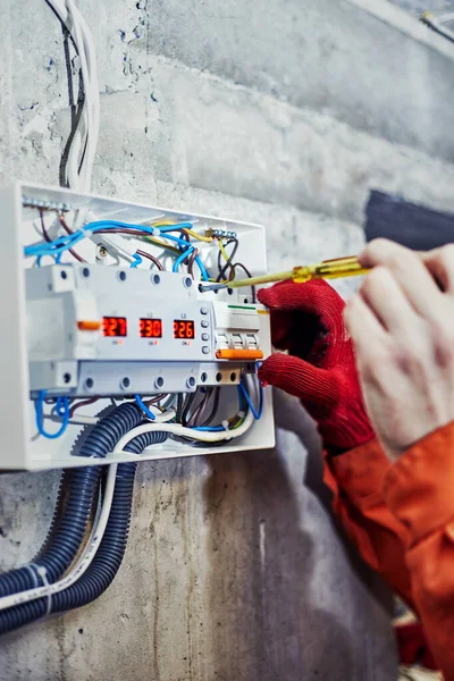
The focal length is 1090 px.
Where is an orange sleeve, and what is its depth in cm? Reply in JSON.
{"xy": [369, 512], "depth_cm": 103.9}
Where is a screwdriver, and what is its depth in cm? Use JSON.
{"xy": [300, 274], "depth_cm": 84.7}
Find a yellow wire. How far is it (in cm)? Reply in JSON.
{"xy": [186, 232], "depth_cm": 92.7}
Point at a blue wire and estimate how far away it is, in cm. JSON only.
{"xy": [110, 225], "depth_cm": 86.2}
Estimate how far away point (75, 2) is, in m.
0.929
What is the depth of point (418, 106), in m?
1.327
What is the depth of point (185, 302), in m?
0.869
